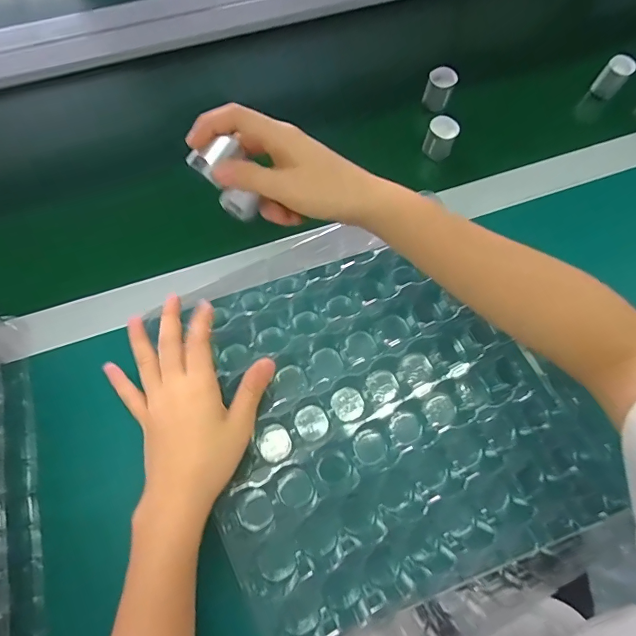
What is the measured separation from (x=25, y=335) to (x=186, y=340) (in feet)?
0.58

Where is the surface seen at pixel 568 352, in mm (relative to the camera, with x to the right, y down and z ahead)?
(184, 25, 306)

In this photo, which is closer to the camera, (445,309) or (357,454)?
(357,454)

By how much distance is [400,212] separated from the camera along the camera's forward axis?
0.30m

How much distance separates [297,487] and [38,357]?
258 millimetres

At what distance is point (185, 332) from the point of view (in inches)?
12.62

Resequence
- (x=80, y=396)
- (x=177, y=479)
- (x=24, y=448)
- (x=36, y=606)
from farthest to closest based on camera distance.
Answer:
(x=80, y=396), (x=24, y=448), (x=36, y=606), (x=177, y=479)

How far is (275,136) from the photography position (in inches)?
11.22

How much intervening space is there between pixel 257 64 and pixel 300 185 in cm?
72.0

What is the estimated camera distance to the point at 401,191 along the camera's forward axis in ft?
0.96

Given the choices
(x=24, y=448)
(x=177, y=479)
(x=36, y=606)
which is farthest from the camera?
(x=24, y=448)

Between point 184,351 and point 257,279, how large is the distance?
0.328 ft

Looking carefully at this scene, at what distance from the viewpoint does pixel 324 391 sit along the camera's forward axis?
331mm

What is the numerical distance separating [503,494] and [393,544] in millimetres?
100

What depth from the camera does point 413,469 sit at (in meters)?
0.36

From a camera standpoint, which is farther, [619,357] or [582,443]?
[582,443]

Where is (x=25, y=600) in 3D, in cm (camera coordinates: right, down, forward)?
(-21.7, 21.0, 30.9)

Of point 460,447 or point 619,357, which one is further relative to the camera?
point 460,447

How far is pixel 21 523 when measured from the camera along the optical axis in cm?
33.0

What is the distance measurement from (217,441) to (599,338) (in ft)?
0.90

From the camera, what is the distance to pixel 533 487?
0.34m

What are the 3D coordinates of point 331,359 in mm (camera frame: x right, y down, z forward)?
(12, 38, 378)

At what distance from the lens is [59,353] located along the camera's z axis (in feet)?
1.28
